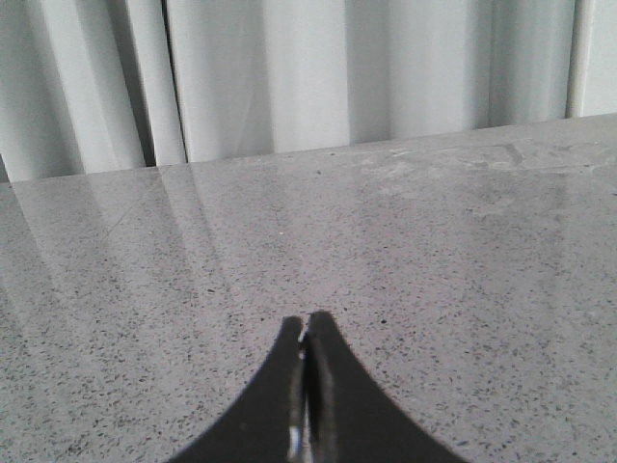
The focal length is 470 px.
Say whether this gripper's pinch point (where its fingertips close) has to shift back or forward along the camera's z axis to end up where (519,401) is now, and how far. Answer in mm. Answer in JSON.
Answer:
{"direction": "forward", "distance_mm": 100}

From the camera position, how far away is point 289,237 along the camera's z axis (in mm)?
406

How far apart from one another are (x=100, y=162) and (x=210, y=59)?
219 millimetres

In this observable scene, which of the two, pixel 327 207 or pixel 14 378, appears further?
pixel 327 207

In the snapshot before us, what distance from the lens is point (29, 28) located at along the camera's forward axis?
2.083 ft

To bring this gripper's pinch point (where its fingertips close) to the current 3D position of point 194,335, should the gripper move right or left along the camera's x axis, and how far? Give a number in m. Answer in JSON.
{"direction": "left", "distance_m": 0.071}

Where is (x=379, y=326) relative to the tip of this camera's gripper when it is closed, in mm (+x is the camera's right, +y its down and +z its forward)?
(40, 30, 161)

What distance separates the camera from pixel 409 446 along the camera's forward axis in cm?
6.4

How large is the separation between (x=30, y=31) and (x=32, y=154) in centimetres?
16.5

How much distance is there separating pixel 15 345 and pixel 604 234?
1.339 feet

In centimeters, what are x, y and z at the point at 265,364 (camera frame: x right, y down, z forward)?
(-0.7, 2.7, 8.8)

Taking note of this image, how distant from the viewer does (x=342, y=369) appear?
8.6 centimetres

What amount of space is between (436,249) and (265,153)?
1.274ft

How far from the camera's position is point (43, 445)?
225 millimetres

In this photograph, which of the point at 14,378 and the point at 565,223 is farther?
the point at 565,223

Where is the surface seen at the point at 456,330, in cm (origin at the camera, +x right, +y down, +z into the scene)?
(8.5, 6.2, 26.7)

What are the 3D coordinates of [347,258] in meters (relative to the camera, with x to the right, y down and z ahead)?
(0.032, 0.029, 0.359)

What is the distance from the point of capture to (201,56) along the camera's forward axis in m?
0.618

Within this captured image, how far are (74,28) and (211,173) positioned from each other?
0.801ft

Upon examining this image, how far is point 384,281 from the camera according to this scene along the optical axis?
1.059 ft

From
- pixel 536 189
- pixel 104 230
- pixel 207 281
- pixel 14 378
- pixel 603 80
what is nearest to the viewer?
pixel 14 378

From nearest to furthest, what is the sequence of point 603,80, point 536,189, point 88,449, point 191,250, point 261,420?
point 261,420, point 88,449, point 191,250, point 536,189, point 603,80

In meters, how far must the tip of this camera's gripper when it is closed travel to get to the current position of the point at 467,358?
0.157

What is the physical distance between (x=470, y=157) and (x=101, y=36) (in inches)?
19.04

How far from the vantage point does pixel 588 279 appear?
0.979 feet

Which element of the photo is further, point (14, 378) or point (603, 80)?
point (603, 80)

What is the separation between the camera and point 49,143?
2.265ft
